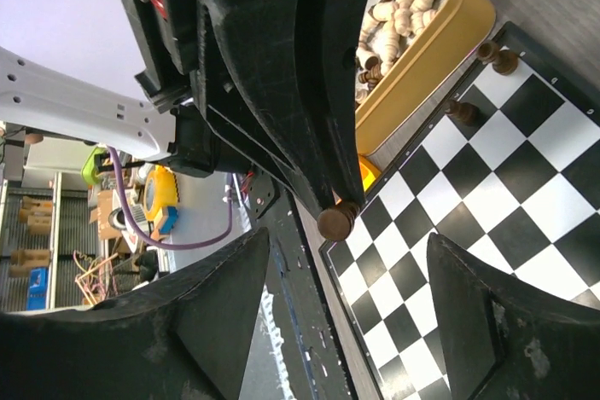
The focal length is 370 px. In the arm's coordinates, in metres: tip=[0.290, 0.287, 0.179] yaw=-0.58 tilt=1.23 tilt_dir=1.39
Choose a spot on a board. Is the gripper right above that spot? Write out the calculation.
Board: pixel (570, 200)
Spot straight below the gripper: (510, 246)
Gap right in the image ≈ 0.040 m
Gap up in the image ≈ 0.028 m
Image right, in the arm's axes = (cos(yaw), sin(yaw)) = (cos(-0.58), sin(-0.58)) = (0.836, -0.548)
Image up, in the arm's axes = (-sin(yaw), cos(yaw)) = (0.548, 0.836)
Move = gap right × image right + gap up × image up = 0.040 × (0.836, -0.548) + 0.028 × (0.548, 0.836) = (0.049, 0.001) m
Target = tip + move = (0.290, 0.287) + (0.049, 0.001) = (0.339, 0.288) m
Length of the move = √(0.049² + 0.001²) = 0.049 m
Lined up (within 0.02 m)? 0.049 ≥ 0.02, so no
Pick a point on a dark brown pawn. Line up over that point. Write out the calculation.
Dark brown pawn: pixel (336, 218)
Spot straight below the gripper: (510, 246)
Gap right in the image ≈ -0.008 m
Gap up in the image ≈ 0.009 m
Image right, in the arm's axes = (cos(yaw), sin(yaw)) = (cos(-0.58), sin(-0.58)) = (0.836, -0.548)
Image up, in the arm's axes = (-sin(yaw), cos(yaw)) = (0.548, 0.836)
Move = gap right × image right + gap up × image up = -0.008 × (0.836, -0.548) + 0.009 × (0.548, 0.836) = (-0.002, 0.012) m
Target = tip + move = (0.290, 0.287) + (-0.002, 0.012) = (0.288, 0.299) m
Length of the move = √((-0.002)² + 0.012²) = 0.012 m
Already lined up (within 0.02 m)? 0.012 < 0.02, so yes
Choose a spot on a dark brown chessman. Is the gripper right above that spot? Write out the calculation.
Dark brown chessman: pixel (503, 59)
Spot straight below the gripper: (510, 246)
Gap right in the image ≈ 0.012 m
Gap up in the image ≈ 0.125 m
Image right, in the arm's axes = (cos(yaw), sin(yaw)) = (cos(-0.58), sin(-0.58)) = (0.836, -0.548)
Image up, in the arm's axes = (-sin(yaw), cos(yaw)) = (0.548, 0.836)
Move = gap right × image right + gap up × image up = 0.012 × (0.836, -0.548) + 0.125 × (0.548, 0.836) = (0.079, 0.098) m
Target = tip + move = (0.290, 0.287) + (0.079, 0.098) = (0.369, 0.385) m
Length of the move = √(0.079² + 0.098²) = 0.126 m
Lined up (within 0.02 m)? 0.126 ≥ 0.02, so no
